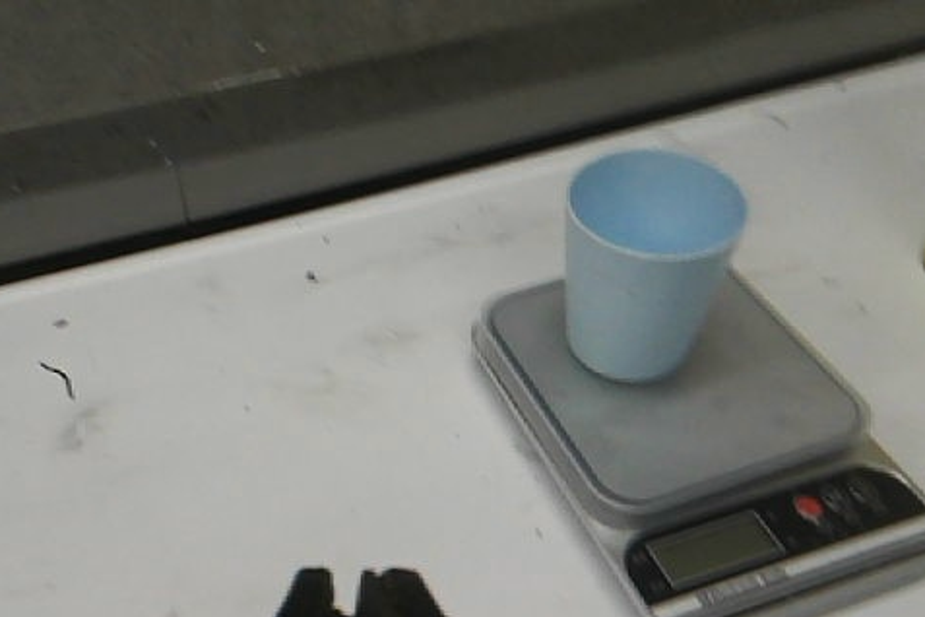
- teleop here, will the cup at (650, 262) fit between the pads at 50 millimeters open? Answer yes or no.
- no
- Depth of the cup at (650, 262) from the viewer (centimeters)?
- ~38.3 centimeters
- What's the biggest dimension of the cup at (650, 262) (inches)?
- ~4.1 inches
